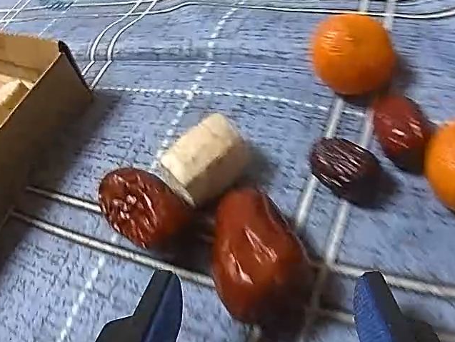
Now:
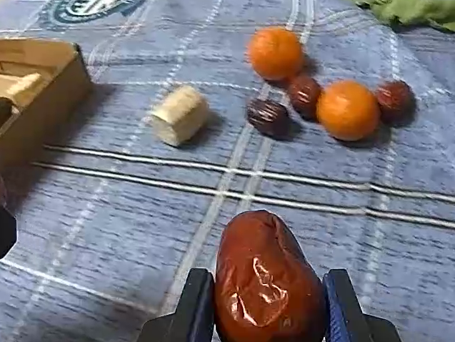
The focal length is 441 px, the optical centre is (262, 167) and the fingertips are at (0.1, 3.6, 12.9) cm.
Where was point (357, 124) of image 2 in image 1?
out of view
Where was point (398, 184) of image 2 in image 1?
out of view
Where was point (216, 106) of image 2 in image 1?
[263, 139]
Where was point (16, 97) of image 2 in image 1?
out of view
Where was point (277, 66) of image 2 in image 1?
[356, 76]
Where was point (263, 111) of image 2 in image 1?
[340, 166]
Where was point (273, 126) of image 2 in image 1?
[355, 189]
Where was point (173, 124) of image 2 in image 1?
[195, 180]
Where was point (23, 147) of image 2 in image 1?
[3, 181]
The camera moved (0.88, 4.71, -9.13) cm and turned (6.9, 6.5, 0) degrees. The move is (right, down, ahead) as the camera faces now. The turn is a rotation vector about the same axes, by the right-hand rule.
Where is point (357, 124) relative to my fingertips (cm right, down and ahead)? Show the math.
Same point in image 1: out of view, so can't triangulate
Depth ≈ 22.2 cm
Right of the camera = (x - centre x) · depth / focal length = (357 - 262) · 22.2 / 441 = 4.8 cm
Down from the camera = (y - centre y) · depth / focal length = (124 - 167) · 22.2 / 441 = -2.2 cm
Offset = (right, down, depth) - fingertips = (4.8, -2.2, 22.2) - (0.1, 3.6, 12.9) = (4.7, -5.8, 9.3) cm
Between the fingers? no
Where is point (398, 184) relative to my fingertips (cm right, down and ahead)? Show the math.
Same point in image 1: out of view, so can't triangulate
Depth ≈ 21.4 cm
Right of the camera ≈ 6.8 cm
Down from the camera ≈ 0.9 cm
Offset = (right, down, depth) - fingertips = (6.8, 0.9, 21.4) - (0.1, 3.6, 12.9) = (6.7, -2.7, 8.5) cm
Between the fingers? no
